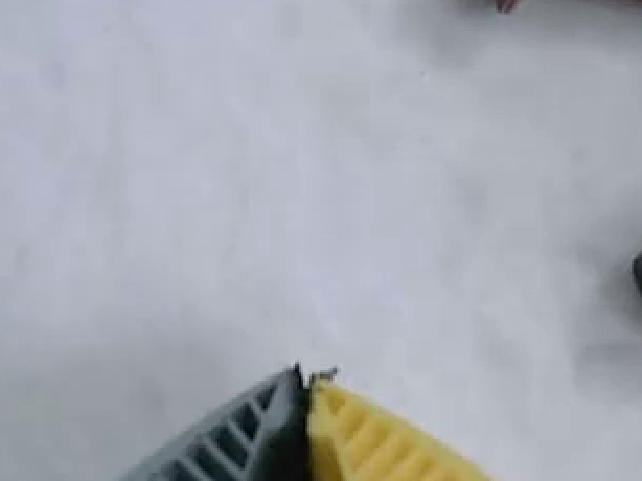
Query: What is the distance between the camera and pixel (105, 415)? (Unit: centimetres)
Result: Approximately 15.4 cm.
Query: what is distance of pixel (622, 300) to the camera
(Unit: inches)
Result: Approximately 5.8 in.
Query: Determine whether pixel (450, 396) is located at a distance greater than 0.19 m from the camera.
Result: No.
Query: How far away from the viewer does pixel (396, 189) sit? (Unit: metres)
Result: Approximately 0.153 m.
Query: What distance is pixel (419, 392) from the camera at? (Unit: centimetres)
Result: Approximately 14.9 cm.
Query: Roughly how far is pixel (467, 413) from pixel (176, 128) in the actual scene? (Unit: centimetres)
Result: Approximately 6.7 cm.
